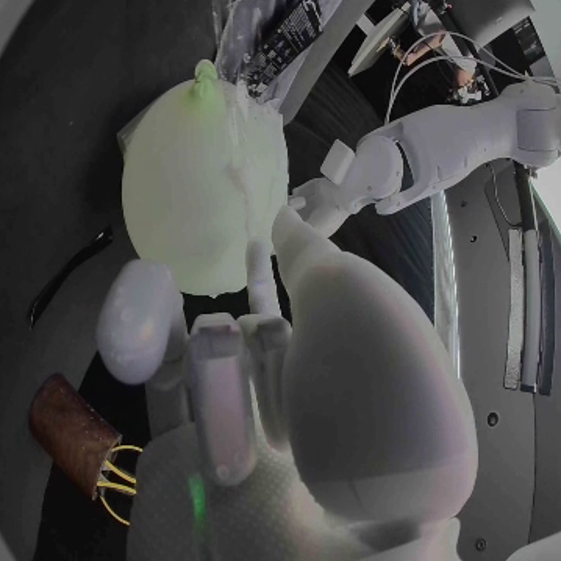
(1) How far does the spot at pixel (377, 121) lie from the point of view of this shot? Answer in a sentence.
Solution: From the look of it, the spot at pixel (377, 121) is 158.5 cm from the camera.
(2) Estimate depth: the spot at pixel (410, 233). Answer in a sentence.
Solution: The camera's distance to the spot at pixel (410, 233) comes out to 136.8 cm.
(3) depth of the spot at pixel (391, 266)
Answer in a sentence.
Solution: Along the camera's viewing axis, the spot at pixel (391, 266) is 116.7 cm out.
(4) From the viewpoint of this shot, is the spot at pixel (249, 67) under 52 cm away? Yes or no?
Solution: yes
(5) How far into the scene is the spot at pixel (372, 230), counting from the camera? Answer in a sentence.
Solution: The depth of the spot at pixel (372, 230) is 117.0 cm.
